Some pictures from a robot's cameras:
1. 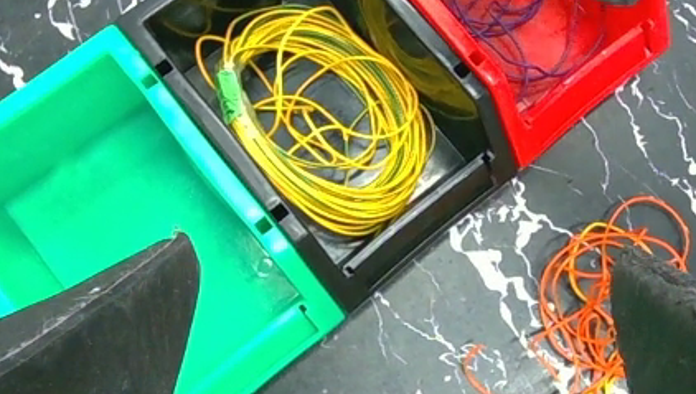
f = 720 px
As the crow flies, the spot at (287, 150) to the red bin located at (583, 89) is 168 millimeters.
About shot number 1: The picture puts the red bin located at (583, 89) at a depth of 380 millimeters.
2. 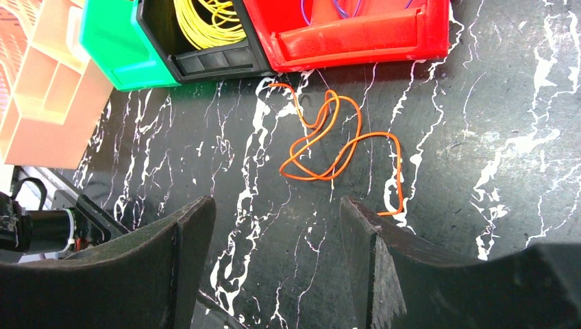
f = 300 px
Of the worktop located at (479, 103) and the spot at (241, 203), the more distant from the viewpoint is the spot at (241, 203).
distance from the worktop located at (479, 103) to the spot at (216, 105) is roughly 231 millimeters
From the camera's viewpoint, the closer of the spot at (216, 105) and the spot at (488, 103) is the spot at (488, 103).
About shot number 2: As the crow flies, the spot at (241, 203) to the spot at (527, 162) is 210 millimeters.
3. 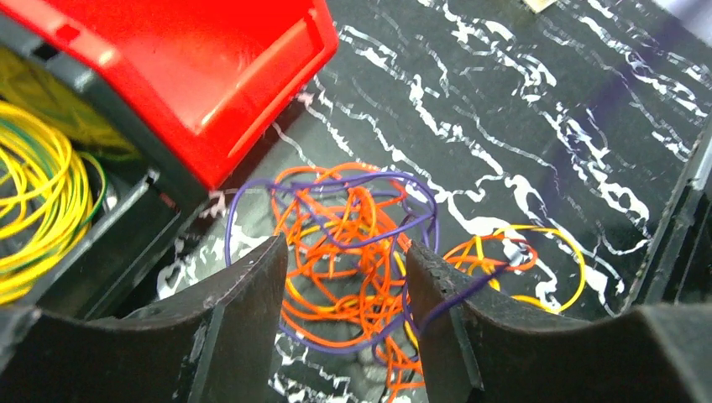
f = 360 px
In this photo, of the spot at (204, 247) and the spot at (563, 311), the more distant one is the spot at (563, 311).
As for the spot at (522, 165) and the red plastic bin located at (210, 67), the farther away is the spot at (522, 165).
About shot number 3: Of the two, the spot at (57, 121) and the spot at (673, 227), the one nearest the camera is the spot at (57, 121).
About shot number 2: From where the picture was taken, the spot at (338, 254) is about 215 millimeters away.
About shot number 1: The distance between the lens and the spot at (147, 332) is 126 millimeters.
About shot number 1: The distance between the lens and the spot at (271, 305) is 401 millimeters.
